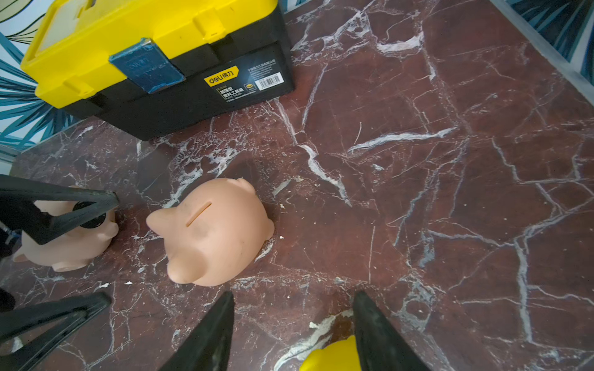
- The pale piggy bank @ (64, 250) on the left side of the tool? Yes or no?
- Yes
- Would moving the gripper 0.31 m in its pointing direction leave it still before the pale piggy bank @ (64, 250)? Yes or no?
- No
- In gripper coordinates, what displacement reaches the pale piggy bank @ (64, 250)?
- Left by 0.331 m / down by 0.129 m / forward by 0.163 m
